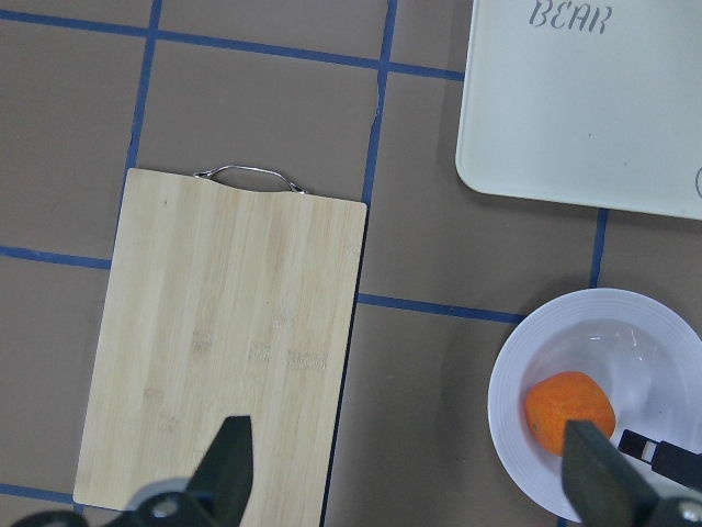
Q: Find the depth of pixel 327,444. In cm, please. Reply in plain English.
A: It's 50.4 cm away.
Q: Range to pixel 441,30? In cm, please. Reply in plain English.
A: Looks like 52.0 cm.
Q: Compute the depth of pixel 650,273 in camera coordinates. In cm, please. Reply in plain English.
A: Estimated at 51.6 cm.
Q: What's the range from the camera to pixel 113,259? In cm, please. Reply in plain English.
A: 51.0 cm or so.
